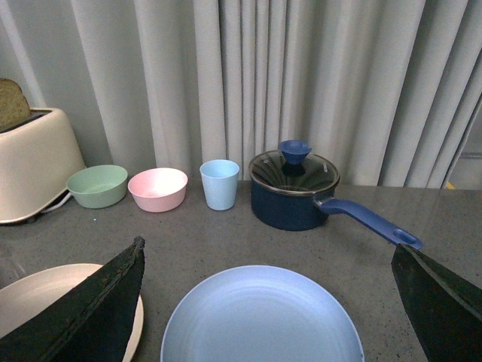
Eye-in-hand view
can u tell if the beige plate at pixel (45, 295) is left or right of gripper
left

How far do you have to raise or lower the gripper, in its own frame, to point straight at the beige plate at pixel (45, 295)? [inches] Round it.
10 down

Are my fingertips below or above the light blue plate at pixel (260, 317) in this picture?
above

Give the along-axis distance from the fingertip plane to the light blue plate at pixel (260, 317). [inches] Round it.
7

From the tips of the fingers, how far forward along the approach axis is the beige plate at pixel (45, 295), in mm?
193

